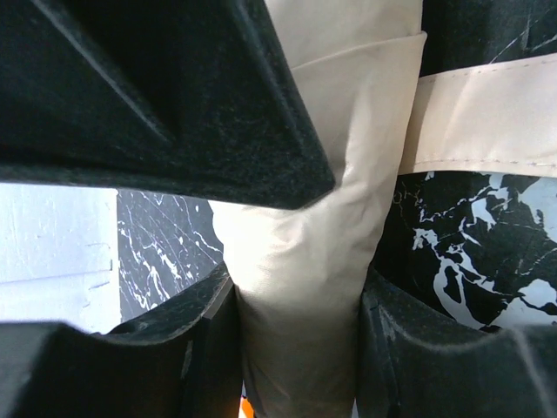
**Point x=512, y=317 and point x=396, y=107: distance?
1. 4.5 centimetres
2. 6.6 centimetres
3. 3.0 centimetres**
2

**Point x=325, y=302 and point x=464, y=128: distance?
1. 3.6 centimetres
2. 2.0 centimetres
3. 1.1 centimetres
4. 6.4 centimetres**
4

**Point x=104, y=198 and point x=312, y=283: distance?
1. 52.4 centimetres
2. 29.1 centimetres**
1

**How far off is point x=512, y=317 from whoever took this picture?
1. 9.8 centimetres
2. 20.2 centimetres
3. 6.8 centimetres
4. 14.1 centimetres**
1

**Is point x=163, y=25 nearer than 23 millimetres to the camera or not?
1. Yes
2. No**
2

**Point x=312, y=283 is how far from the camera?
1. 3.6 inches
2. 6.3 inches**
1

